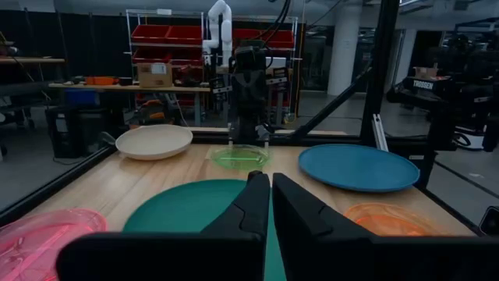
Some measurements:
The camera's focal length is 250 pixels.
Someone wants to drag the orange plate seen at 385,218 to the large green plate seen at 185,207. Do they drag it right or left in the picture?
left
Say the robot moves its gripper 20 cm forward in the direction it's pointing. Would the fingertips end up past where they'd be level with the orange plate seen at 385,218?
no
